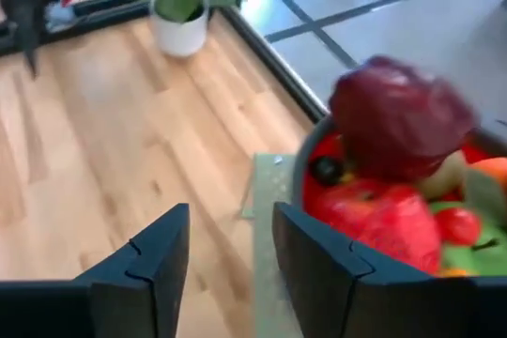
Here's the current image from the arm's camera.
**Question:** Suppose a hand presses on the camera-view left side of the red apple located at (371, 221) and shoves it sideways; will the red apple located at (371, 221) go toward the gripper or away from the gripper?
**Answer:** away from the gripper

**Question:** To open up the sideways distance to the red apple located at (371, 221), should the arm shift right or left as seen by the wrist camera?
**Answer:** left

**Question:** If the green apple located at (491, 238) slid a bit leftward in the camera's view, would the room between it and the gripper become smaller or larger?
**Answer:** smaller

